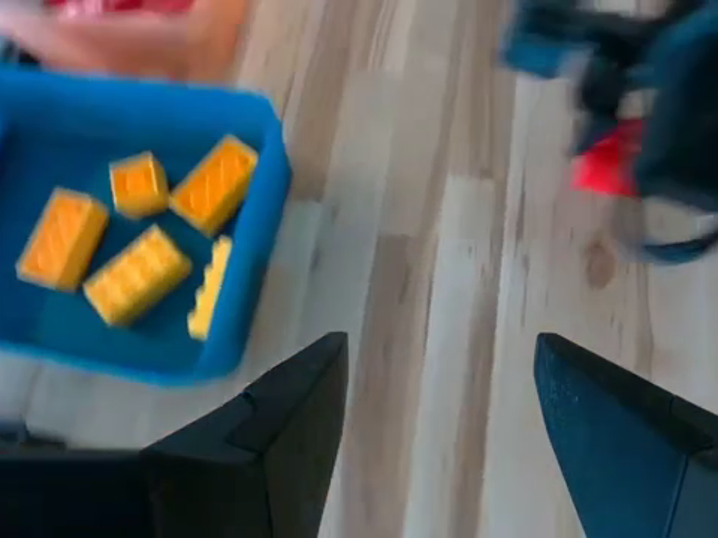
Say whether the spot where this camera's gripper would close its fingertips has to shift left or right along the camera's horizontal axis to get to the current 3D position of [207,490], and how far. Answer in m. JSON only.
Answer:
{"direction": "left", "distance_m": 0.035}

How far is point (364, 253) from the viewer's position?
0.340m

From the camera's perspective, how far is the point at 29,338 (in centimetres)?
36.7

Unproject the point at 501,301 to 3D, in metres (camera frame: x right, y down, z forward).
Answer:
(0.095, 0.021, 0.312)

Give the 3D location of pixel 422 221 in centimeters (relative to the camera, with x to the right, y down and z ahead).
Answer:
(4.5, -3.3, 33.9)

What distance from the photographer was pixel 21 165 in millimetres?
414

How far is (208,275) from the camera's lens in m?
0.325

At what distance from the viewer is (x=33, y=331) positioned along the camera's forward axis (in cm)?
36.8

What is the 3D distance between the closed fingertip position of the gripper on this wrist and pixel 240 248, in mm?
206

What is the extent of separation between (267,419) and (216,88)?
29.7 cm

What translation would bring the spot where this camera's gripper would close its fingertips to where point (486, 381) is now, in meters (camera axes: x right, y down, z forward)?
(0.060, 0.051, 0.192)

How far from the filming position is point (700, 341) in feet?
0.923

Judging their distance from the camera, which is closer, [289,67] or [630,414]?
[630,414]

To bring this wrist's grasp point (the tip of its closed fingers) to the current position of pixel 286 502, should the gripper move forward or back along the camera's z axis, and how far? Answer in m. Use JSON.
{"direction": "back", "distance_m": 0.039}

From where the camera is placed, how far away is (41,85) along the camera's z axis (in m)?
0.369

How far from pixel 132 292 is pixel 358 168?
177mm

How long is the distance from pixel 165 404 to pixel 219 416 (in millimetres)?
296

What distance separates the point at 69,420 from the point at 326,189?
0.777 ft

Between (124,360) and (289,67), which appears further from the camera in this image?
(289,67)

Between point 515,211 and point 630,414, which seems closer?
point 630,414

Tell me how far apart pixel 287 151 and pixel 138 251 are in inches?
5.01

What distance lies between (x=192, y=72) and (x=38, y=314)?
22.0 centimetres

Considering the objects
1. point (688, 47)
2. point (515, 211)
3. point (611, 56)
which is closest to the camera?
point (688, 47)

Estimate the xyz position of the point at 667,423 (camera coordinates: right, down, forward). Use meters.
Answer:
(0.042, 0.021, 0.062)

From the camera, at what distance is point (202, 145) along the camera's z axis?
15.26 inches

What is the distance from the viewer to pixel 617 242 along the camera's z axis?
30.9 cm

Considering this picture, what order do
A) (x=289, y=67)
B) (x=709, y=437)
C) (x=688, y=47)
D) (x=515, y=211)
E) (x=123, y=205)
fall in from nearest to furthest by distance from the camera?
(x=709, y=437) < (x=688, y=47) < (x=515, y=211) < (x=123, y=205) < (x=289, y=67)
